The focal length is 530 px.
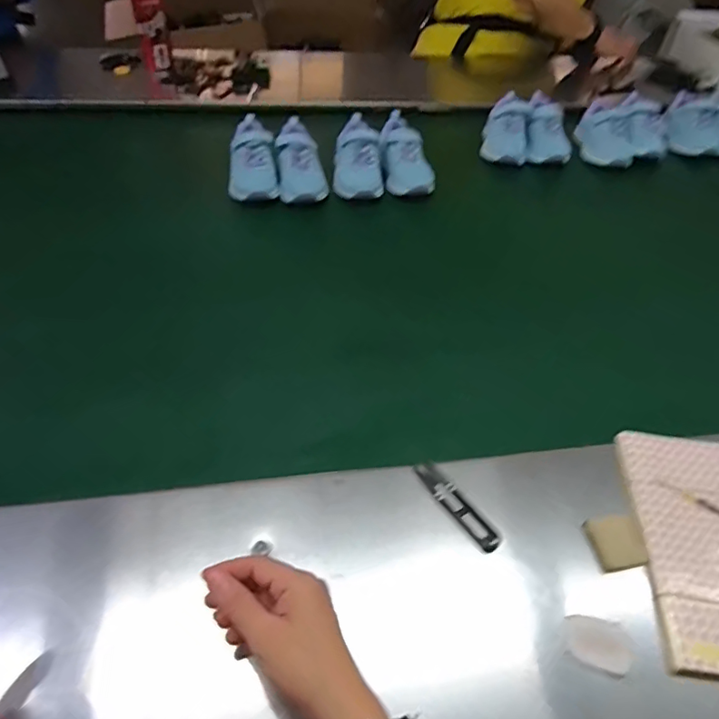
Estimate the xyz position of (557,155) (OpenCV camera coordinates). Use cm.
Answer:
(35.2, -36.2, 94.0)

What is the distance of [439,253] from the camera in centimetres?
83.4

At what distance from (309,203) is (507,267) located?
1.064 feet

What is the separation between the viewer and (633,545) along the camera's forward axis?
17.98 inches

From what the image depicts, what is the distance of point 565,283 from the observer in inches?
31.65

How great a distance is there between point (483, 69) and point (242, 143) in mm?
713

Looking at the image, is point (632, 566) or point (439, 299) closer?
point (632, 566)

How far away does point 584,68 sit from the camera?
1253mm

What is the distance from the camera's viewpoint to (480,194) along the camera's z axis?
2.842ft

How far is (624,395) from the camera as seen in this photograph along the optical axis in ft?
2.665

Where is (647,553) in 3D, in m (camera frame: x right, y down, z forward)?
(0.247, 0.166, 0.453)

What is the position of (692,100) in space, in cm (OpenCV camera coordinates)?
(65.8, -51.3, 104.7)

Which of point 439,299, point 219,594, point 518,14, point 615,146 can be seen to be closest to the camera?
point 219,594

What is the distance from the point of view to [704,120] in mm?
1012

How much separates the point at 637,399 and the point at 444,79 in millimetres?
917

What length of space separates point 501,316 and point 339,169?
1.136ft

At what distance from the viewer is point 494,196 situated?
0.870 metres

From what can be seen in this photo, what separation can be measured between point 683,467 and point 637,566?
0.394 feet

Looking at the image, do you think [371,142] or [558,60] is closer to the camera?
[371,142]

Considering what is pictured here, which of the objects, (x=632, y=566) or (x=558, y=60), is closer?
(x=632, y=566)

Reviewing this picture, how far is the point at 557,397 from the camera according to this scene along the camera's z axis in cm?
82.2

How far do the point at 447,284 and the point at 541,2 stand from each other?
0.675m

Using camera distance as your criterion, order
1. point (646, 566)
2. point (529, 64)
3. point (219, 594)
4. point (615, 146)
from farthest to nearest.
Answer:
point (529, 64) > point (615, 146) > point (646, 566) > point (219, 594)
